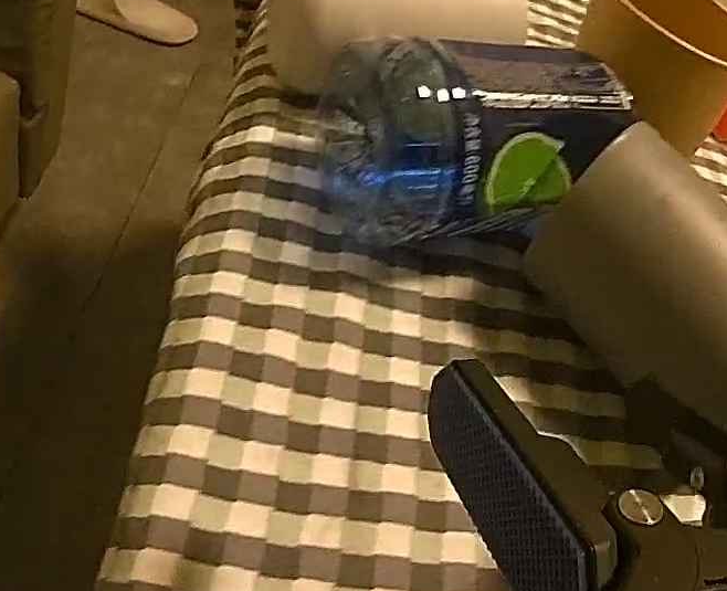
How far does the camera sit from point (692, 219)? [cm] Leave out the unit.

19.8

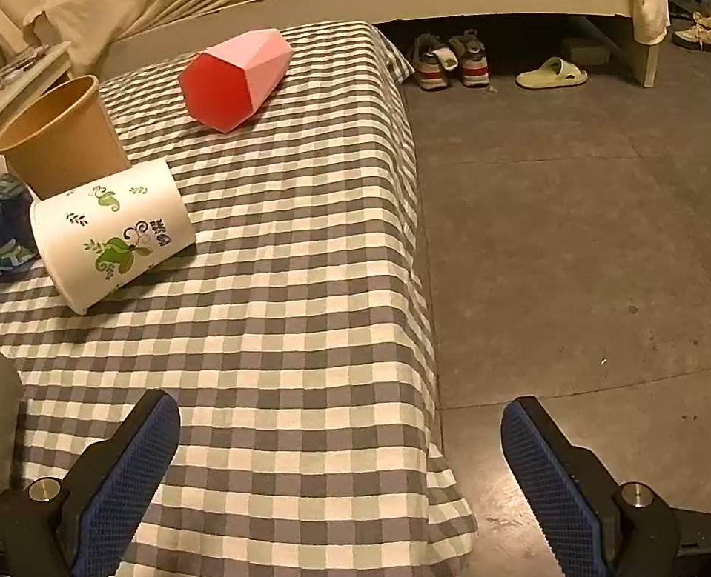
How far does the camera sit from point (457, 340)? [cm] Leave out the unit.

77.2

